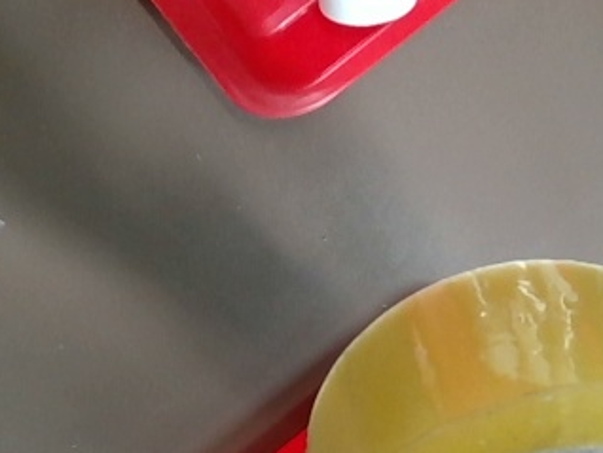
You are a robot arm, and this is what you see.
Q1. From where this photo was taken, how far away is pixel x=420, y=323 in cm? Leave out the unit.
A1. 15.5

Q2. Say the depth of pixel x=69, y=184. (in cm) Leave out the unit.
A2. 33.6

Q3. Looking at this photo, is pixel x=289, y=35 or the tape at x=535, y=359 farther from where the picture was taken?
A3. pixel x=289, y=35

